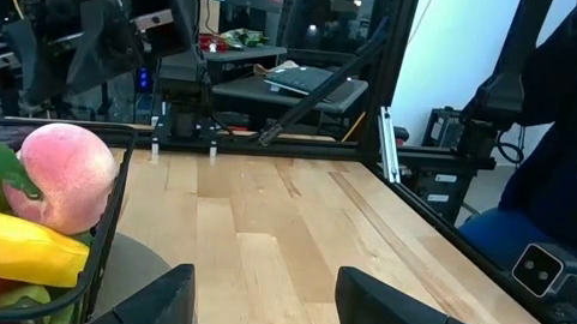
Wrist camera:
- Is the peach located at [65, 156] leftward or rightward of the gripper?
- left
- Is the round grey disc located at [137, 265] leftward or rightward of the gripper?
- left
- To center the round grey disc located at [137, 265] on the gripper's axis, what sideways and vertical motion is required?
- 4 inches left and 6 inches down
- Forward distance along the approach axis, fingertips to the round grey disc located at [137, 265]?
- around 11 inches
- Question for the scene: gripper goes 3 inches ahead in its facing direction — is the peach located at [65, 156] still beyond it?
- yep
